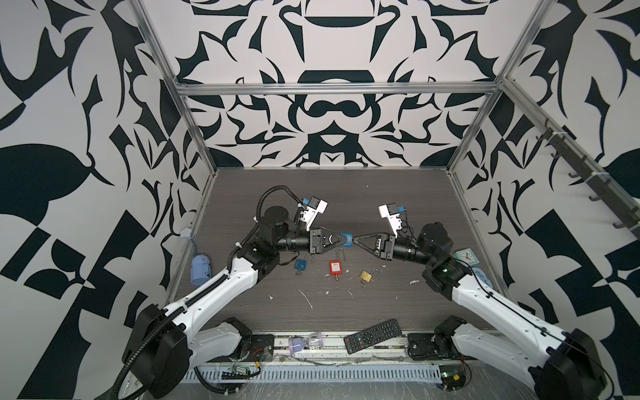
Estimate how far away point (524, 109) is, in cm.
80.9
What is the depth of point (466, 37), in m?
0.842
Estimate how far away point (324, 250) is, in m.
0.644
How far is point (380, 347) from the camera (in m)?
0.768
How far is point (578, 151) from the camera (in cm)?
65.0
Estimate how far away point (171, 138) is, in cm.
95.1
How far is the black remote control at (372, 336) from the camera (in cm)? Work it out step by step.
True size: about 18.2 cm
Opposite edges: (345, 346), (400, 325)
Size in the image = sqrt((400 - 345)^2 + (346 - 325)^2) = 59 px
Focal length: about 250 px
Depth = focal length * true size / size in the image = 250 * 18.2 / 59 = 77.1 cm
